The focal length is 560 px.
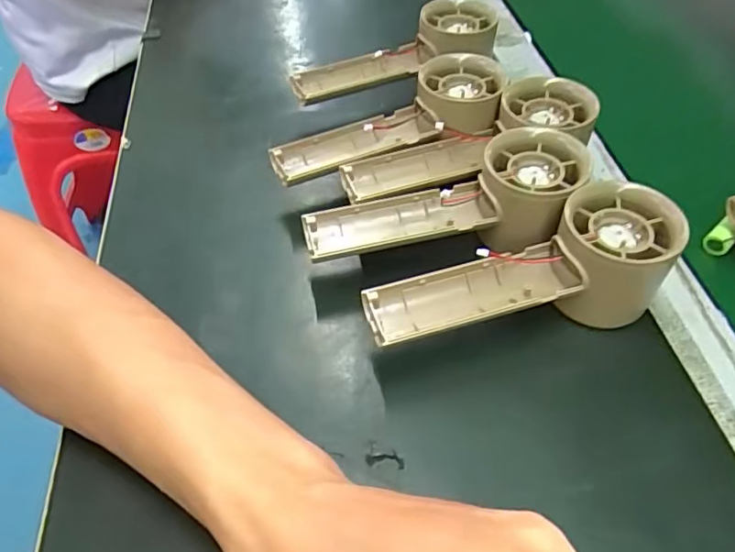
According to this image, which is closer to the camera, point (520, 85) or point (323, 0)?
point (520, 85)

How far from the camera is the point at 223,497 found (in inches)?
7.18

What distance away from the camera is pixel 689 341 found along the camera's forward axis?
0.967 ft

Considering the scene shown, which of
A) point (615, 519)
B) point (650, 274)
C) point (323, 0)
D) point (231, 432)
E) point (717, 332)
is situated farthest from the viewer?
point (323, 0)

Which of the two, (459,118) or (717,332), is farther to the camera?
(459,118)

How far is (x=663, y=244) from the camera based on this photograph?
0.272 meters

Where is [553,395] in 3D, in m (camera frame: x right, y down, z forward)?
(0.091, 0.059, 0.277)

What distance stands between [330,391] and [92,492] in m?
0.116

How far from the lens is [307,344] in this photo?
11.66 inches

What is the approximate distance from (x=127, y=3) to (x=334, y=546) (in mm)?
833

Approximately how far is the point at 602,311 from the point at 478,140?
0.135 meters

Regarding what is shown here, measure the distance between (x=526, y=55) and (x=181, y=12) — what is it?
0.343 metres

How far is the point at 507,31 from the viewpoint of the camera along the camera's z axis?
508 mm

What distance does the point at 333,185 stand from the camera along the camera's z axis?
0.356m

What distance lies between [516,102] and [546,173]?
0.063m

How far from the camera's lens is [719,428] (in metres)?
0.265

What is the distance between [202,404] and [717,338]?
0.258 metres

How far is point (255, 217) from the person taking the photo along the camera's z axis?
36.0 cm

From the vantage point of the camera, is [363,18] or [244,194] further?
[363,18]

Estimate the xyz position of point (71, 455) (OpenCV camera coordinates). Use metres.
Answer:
(-0.133, 0.081, 0.254)

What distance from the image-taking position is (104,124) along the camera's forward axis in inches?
35.64

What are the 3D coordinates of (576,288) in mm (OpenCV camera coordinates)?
(103, 6, 277)

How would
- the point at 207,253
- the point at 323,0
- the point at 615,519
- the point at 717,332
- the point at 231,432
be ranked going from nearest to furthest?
1. the point at 231,432
2. the point at 615,519
3. the point at 717,332
4. the point at 207,253
5. the point at 323,0
